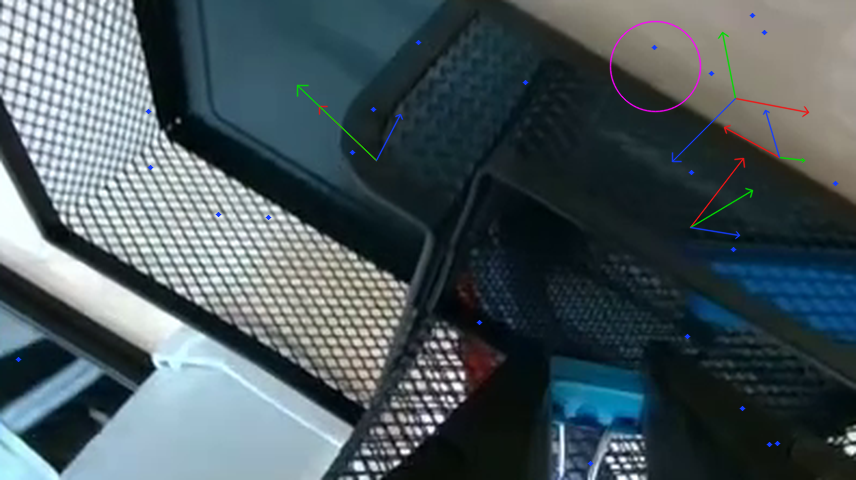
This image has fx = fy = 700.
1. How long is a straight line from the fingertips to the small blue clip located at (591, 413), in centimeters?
0.8
